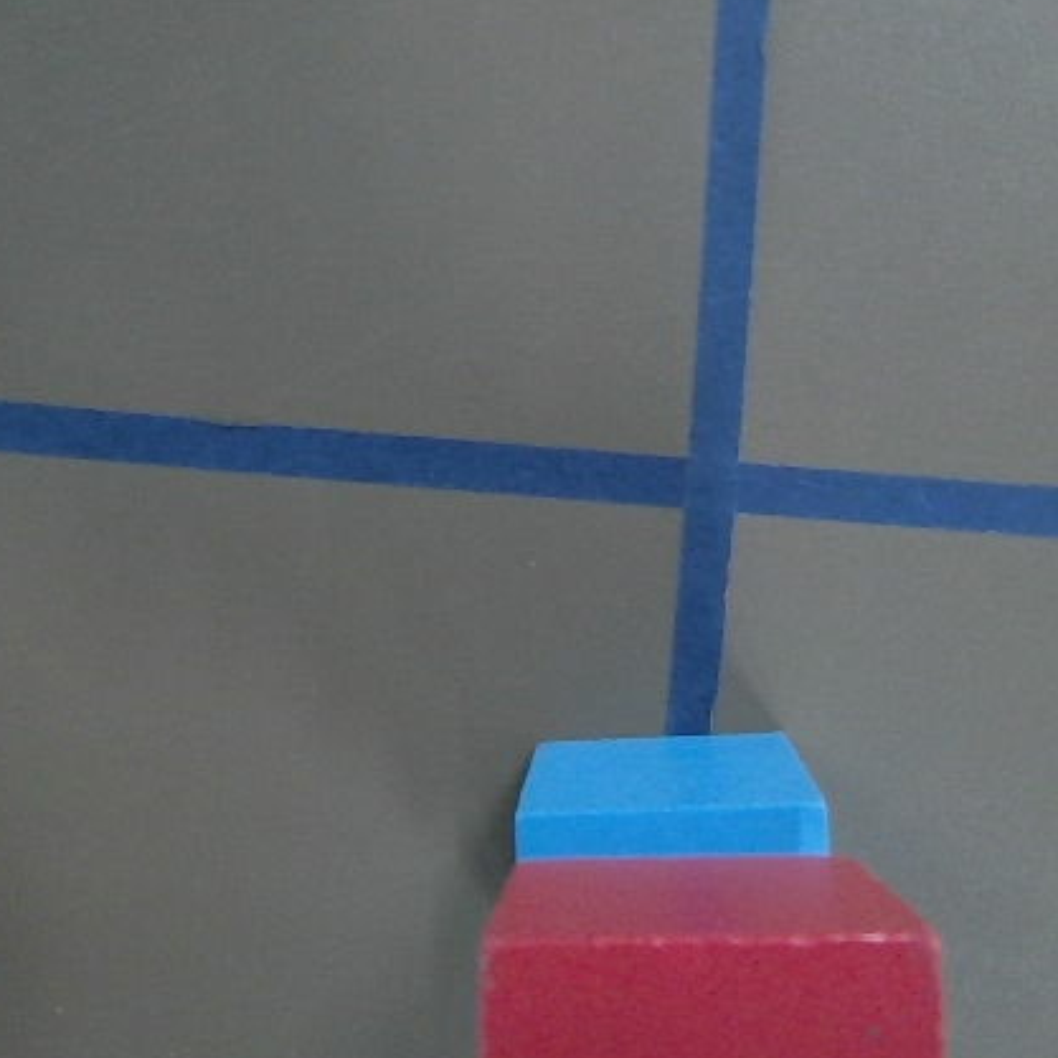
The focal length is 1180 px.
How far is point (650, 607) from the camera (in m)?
0.234
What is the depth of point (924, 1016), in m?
0.129
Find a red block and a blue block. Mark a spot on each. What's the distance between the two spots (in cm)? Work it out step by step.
Red block: pixel (693, 1005), depth ≈ 12.9 cm
Blue block: pixel (686, 795), depth ≈ 19.4 cm
Offset across the image ≈ 1.0 cm
Depth offset = 19.4 − 12.9 = 6.5 cm
Straight-line distance = √(offset across the image² + depth offset²) = √(1.0² + 6.5²) = 6.6 cm
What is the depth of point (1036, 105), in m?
0.226
